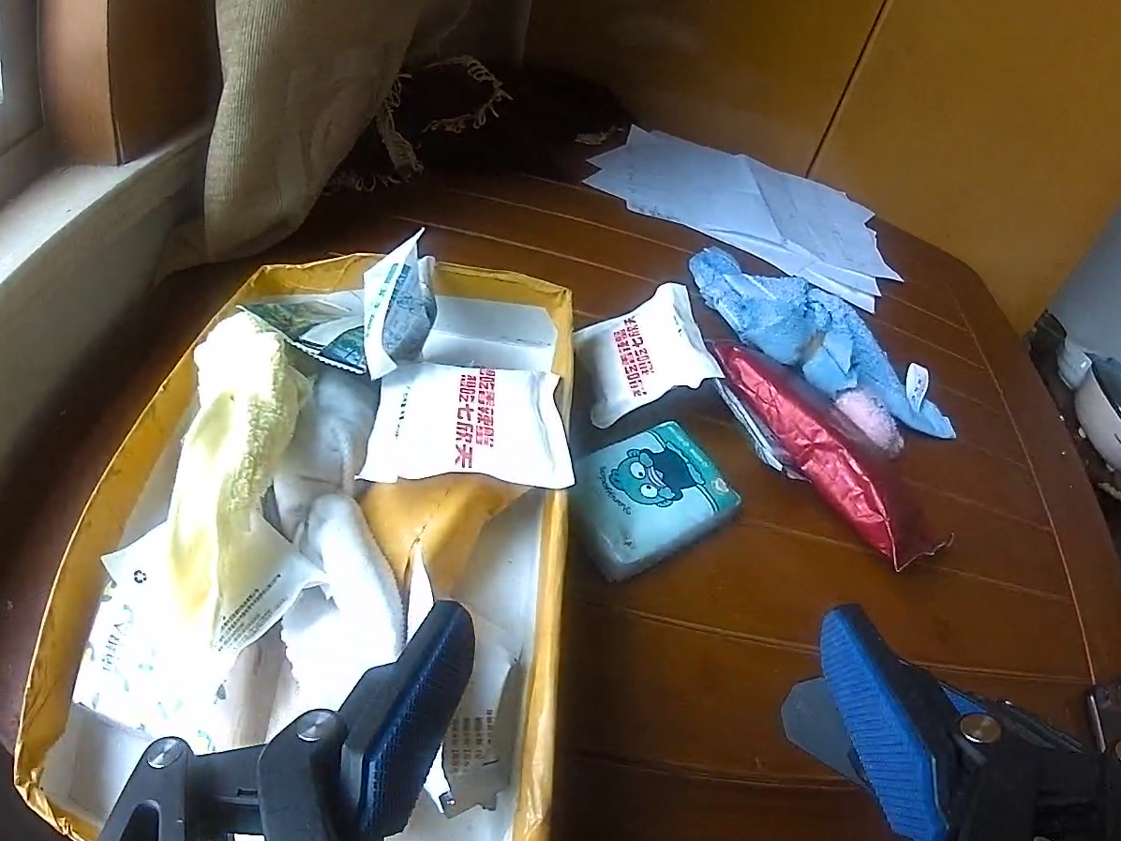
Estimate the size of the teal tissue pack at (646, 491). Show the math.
Physical size ~ 5.9 cm
Endpoints: (618, 439), (679, 552)
Size in the image = sqrt((679 - 618)**2 + (552 - 439)**2) = 128 px
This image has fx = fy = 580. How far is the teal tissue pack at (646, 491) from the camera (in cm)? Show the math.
Distance = focal length * physical size / size in the image = 580 * 5.9 / 128 = 26.7 cm
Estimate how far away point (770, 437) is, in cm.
28.5
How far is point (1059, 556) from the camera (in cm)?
35.5
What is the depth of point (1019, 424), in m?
0.455
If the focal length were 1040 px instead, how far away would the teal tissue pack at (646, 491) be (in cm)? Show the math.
Distance = focal length * physical size / size in the image = 1040 * 5.9 / 128 = 47.9 cm
